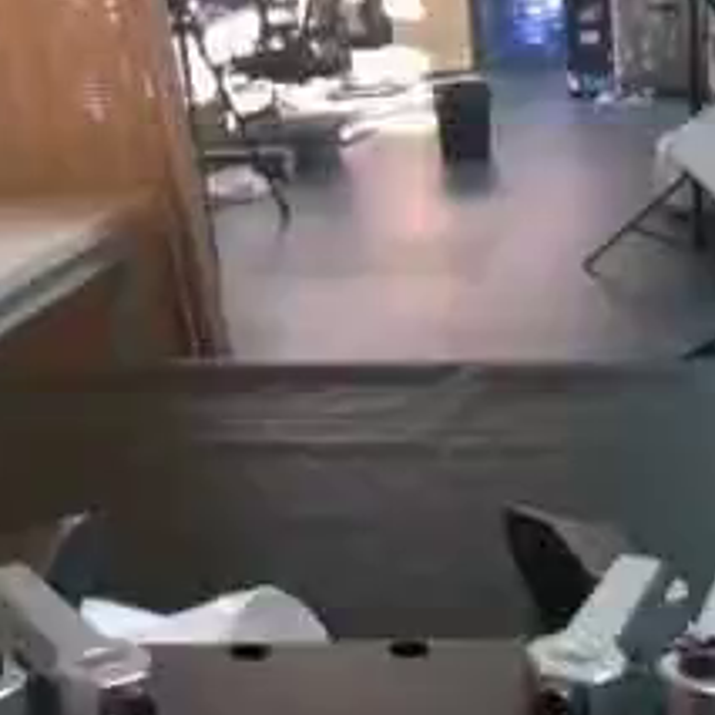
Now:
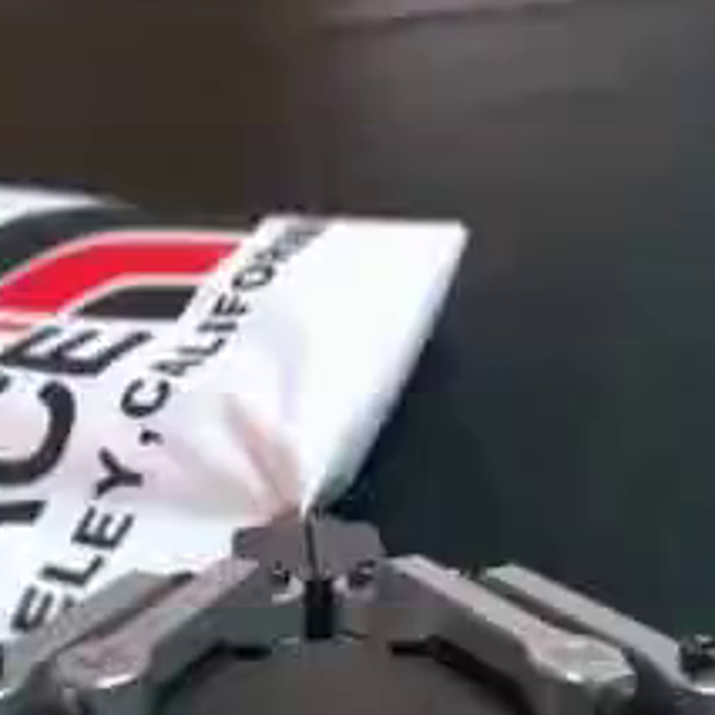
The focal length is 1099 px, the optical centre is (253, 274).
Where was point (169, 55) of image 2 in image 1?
[47, 448]
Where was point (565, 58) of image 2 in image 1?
[341, 491]
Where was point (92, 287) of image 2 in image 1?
out of view
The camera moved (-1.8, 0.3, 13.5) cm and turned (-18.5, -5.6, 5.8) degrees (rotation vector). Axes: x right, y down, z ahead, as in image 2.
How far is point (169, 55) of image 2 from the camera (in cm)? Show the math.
In image 1: (47, 448)
Lens distortion: small
With the camera's turn undone = (47, 448) rotated by (18.5, 5.6, -5.8) degrees = (158, 105)
Shift in y = 105 - 55 = 50 px
Pixels from centre = 105 - 274 = -169 px
Depth = (focal length × move down - pixels from centre × move ahead) / shift = (1099 × 0.3 - (-169) × 13.5) / 50 = (329.7 - (-2281.5)) / 50 = 2611.2 / 50 = 52.2 cm
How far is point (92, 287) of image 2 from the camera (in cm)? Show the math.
In image 1: out of view, so can't triangulate
Depth by eye ≈ 32.1 cm
